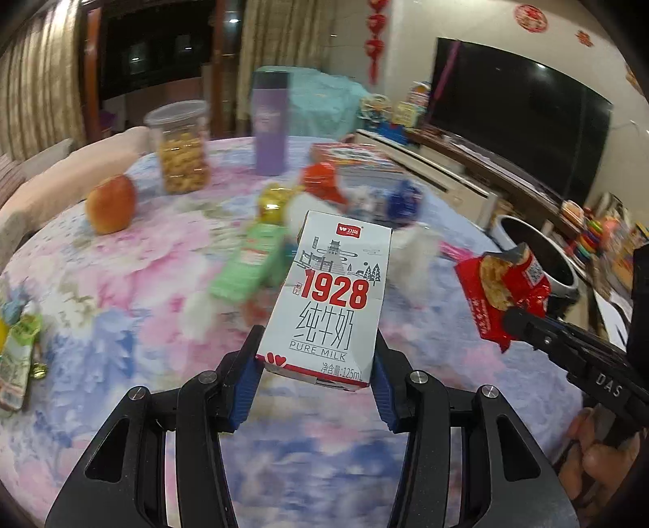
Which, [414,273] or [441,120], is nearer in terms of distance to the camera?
[414,273]

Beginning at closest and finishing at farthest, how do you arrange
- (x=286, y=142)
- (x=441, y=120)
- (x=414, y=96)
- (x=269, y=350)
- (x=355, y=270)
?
(x=269, y=350), (x=355, y=270), (x=286, y=142), (x=441, y=120), (x=414, y=96)

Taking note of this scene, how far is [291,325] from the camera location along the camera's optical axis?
0.102 meters

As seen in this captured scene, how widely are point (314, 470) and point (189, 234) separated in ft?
0.922

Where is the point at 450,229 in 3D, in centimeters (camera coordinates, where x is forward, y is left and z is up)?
(33.9, -21.1, 5.8)

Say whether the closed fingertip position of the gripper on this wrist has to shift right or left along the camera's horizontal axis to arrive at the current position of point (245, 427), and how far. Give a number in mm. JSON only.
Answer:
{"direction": "left", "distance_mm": 44}

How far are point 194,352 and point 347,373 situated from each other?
141mm

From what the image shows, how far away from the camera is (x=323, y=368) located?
0.300 ft

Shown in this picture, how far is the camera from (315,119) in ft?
5.264

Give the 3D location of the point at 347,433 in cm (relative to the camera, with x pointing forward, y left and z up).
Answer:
(14.1, -2.3, -11.2)

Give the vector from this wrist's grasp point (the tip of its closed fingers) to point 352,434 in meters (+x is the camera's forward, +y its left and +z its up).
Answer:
(0.010, -0.027, -0.078)

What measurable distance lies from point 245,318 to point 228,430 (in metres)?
0.128

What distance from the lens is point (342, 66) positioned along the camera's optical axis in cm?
197.8

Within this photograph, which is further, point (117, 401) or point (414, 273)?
point (414, 273)

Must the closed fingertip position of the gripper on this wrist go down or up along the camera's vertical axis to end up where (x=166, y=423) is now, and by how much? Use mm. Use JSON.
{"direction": "down", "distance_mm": 17}

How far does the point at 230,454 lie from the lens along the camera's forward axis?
4.82 inches

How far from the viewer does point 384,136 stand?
64.61 inches

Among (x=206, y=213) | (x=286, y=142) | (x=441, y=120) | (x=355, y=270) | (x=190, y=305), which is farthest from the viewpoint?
(x=441, y=120)

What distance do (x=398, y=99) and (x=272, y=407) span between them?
7.301 feet

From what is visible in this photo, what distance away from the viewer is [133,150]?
114.4 cm

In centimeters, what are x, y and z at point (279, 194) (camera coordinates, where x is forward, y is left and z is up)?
(27.1, 3.7, 8.1)

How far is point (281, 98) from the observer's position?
34.7 centimetres

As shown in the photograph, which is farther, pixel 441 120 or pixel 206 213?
pixel 441 120

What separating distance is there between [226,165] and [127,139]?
1.586 metres

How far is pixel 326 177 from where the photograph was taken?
31.2 centimetres

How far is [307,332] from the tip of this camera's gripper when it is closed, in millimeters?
32

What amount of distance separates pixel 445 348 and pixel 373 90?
2.268 m
